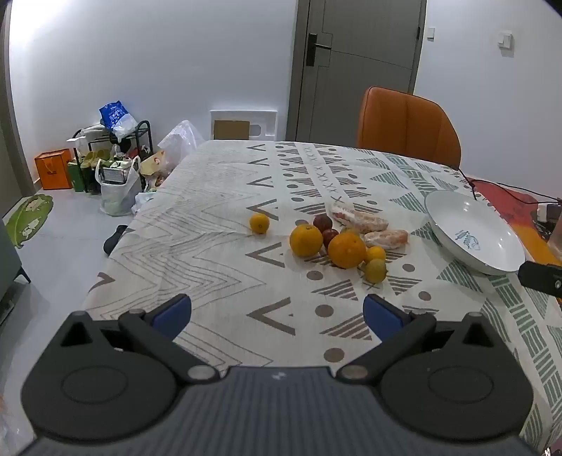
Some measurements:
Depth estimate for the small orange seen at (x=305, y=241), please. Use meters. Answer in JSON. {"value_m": 0.29}
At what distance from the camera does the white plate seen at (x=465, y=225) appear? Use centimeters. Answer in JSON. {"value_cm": 38}
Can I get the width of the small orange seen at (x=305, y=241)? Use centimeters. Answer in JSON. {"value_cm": 4}
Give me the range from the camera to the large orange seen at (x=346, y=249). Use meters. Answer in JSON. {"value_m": 0.28}
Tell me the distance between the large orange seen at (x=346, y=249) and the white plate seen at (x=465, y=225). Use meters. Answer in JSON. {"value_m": 0.28}
